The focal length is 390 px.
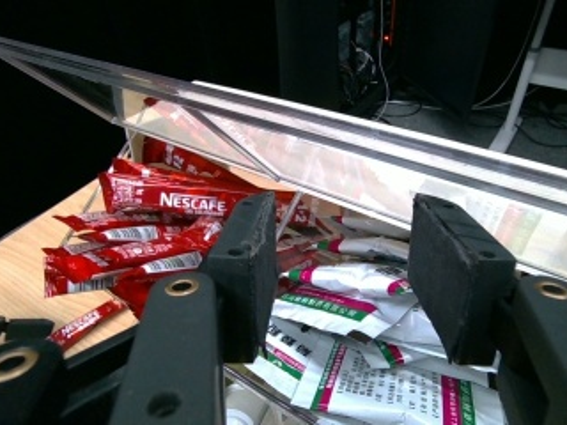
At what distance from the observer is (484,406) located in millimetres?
154

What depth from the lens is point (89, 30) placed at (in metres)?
1.116

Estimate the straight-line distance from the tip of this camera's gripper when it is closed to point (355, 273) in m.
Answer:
0.071

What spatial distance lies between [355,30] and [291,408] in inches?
69.76

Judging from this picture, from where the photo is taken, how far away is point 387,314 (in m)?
0.165

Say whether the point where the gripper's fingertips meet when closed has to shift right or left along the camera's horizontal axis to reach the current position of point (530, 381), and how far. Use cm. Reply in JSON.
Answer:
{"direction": "right", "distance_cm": 2.5}

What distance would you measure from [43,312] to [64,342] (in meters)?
0.070

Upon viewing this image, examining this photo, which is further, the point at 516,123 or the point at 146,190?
the point at 516,123

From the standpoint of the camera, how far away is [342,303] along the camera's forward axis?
17.7cm

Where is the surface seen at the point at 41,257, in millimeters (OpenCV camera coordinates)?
(-321, 60, 537)

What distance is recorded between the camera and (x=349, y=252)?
19.8cm

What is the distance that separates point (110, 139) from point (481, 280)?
4.310 ft

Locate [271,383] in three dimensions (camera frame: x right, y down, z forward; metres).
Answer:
(-0.005, 0.073, 0.165)

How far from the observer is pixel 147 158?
264 millimetres

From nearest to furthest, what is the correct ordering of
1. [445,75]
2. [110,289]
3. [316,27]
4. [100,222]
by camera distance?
[110,289] → [100,222] → [316,27] → [445,75]

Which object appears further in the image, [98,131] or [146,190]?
[98,131]

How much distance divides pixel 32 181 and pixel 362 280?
3.794 ft

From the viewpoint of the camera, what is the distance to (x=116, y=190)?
23.4 centimetres

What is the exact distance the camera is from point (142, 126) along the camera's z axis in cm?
23.6

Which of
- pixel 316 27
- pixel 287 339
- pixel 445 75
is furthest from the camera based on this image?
pixel 445 75

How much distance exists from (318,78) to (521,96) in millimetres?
864

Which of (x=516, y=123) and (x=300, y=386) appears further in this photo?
(x=516, y=123)

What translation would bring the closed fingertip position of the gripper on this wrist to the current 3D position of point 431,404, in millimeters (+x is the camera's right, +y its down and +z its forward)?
(41, 70, 37)

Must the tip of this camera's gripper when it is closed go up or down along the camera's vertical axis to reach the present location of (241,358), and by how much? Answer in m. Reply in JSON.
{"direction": "down", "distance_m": 0.024}

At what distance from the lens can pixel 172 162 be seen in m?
0.258

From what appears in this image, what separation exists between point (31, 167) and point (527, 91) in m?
1.873

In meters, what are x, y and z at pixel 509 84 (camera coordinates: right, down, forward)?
(1.048, -0.597, 1.701)
